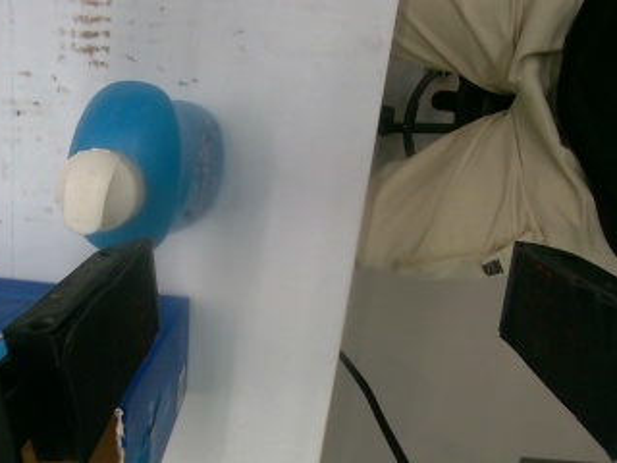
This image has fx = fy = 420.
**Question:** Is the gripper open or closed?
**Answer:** The gripper is open, with its two black fingers wide apart.

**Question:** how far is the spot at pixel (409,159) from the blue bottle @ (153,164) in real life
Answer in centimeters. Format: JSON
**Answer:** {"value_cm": 39.9}

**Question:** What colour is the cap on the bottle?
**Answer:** White

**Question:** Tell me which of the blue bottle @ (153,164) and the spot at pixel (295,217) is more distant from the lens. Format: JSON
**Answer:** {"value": "spot at pixel (295,217)"}

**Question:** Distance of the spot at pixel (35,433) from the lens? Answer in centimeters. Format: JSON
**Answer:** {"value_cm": 6.1}

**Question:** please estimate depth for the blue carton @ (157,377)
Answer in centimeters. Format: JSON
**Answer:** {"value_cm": 27.2}

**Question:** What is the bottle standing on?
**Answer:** A white tabletop

